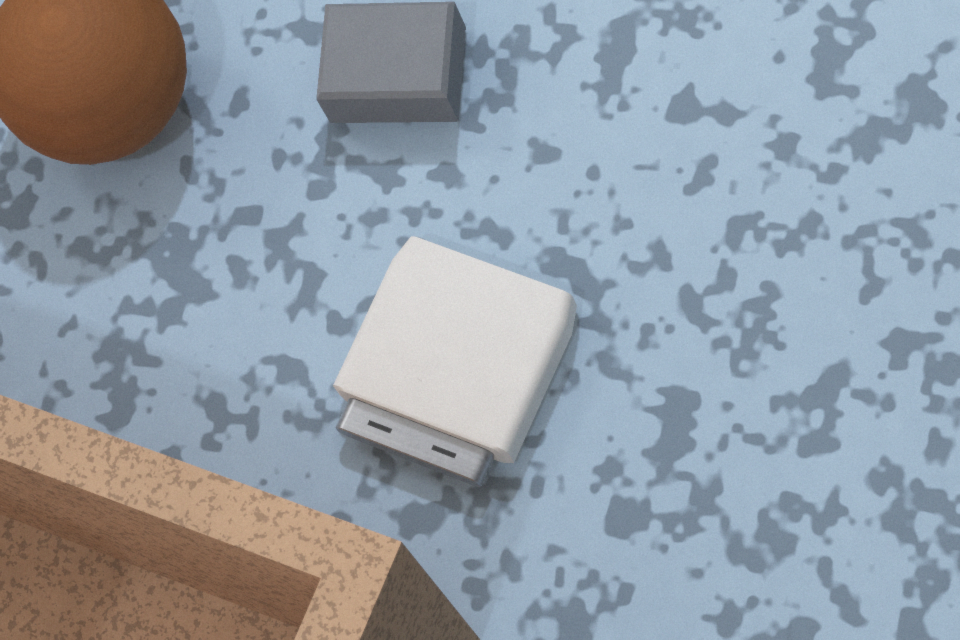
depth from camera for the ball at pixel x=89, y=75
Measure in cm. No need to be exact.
The depth is 60 centimetres.

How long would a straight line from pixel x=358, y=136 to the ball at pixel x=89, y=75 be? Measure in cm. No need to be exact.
6 centimetres or so.

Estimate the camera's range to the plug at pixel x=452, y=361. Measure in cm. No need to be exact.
59 centimetres or so.

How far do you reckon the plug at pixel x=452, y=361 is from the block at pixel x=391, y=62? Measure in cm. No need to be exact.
Close to 7 centimetres.

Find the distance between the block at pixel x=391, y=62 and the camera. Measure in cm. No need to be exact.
Looks like 61 centimetres.

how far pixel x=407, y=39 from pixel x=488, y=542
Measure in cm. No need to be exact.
Approximately 11 centimetres.

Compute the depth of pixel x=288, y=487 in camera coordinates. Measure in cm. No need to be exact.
The depth is 60 centimetres.

